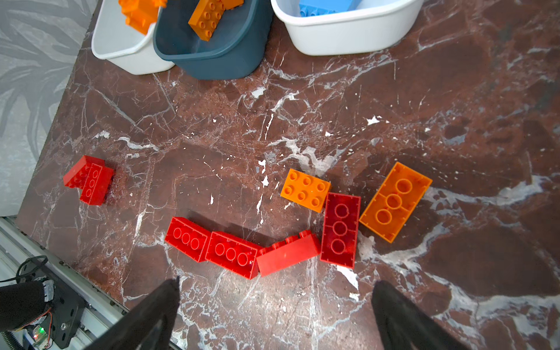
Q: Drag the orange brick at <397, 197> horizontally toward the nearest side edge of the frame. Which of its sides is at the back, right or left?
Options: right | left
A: left
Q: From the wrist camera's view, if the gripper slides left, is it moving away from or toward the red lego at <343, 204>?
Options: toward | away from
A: away from
